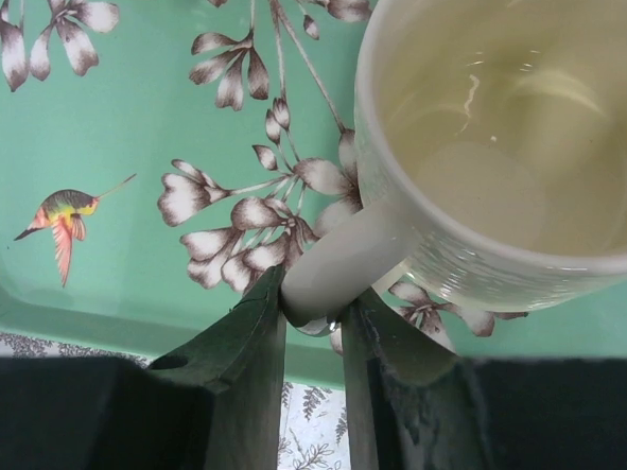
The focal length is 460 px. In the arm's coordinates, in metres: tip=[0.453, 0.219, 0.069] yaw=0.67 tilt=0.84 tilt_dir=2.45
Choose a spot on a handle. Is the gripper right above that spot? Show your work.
Handle: pixel (366, 246)
Going straight down, the gripper lands at: (346, 253)
Gap right in the picture ≈ 0.022 m
Gap up in the picture ≈ 0.015 m
Picture right, in the arm's axes = (cos(yaw), sin(yaw)) = (cos(0.67), sin(0.67)) = (0.784, 0.621)
Picture up, in the arm's axes = (-sin(yaw), cos(yaw)) = (-0.621, 0.784)
Move = gap right * picture right + gap up * picture up = 0.022 * (0.784, 0.621) + 0.015 * (-0.621, 0.784) = (0.008, 0.025) m
New position = tip + move = (0.453, 0.219) + (0.008, 0.025) = (0.461, 0.244) m
Length of the move = sqrt(0.008^2 + 0.025^2) = 0.026 m
Lined up (within 0.02 m)? 0.026 >= 0.02, so no
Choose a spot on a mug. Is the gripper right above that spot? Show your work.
Mug: pixel (400, 237)
Going straight down, the gripper lands at: (346, 253)
Gap right in the picture ≈ 0.029 m
Gap up in the picture ≈ 0.018 m
Picture right, in the arm's axes = (cos(yaw), sin(yaw)) = (cos(0.67), sin(0.67)) = (0.784, 0.621)
Picture up, in the arm's axes = (-sin(yaw), cos(yaw)) = (-0.621, 0.784)
Move = gap right * picture right + gap up * picture up = 0.029 * (0.784, 0.621) + 0.018 * (-0.621, 0.784) = (0.012, 0.032) m
New position = tip + move = (0.453, 0.219) + (0.012, 0.032) = (0.465, 0.251) m
Length of the move = sqrt(0.012^2 + 0.032^2) = 0.034 m
Lined up (within 0.02 m)? 0.034 >= 0.02, so no
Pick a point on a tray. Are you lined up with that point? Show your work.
Tray: pixel (98, 127)
Going straight down, the gripper lands at: (346, 253)
Gap right in the picture ≈ -0.128 m
Gap up in the picture ≈ 0.062 m
Picture right, in the arm's axes = (cos(yaw), sin(yaw)) = (cos(0.67), sin(0.67)) = (0.784, 0.621)
Picture up, in the arm's axes = (-sin(yaw), cos(yaw)) = (-0.621, 0.784)
Move = gap right * picture right + gap up * picture up = -0.128 * (0.784, 0.621) + 0.062 * (-0.621, 0.784) = (-0.139, -0.031) m
New position = tip + move = (0.453, 0.219) + (-0.139, -0.031) = (0.314, 0.188) m
Length of the move = sqrt((-0.139)^2 + (-0.031)^2) = 0.142 m
Lined up (within 0.02 m)? 0.142 >= 0.02, so no
